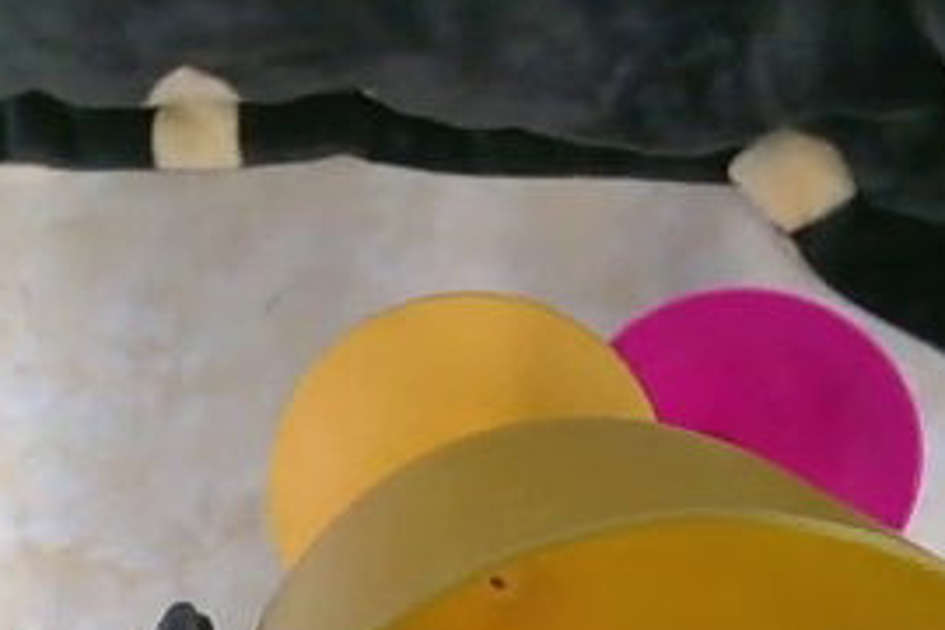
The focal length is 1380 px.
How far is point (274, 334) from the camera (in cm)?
52.1
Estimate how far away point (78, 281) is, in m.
0.538
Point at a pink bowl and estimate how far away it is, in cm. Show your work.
Position in the image: (757, 369)
Edge pixels: (641, 316), (923, 447)
Size in the image = √((923 − 641)² + (447 − 316)²) = 311 px
Real size ≈ 7.2 cm
Depth = focal length × real size ÷ size in the image = 1380 × 7.2 ÷ 311 = 31.9 cm
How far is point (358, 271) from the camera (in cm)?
51.4
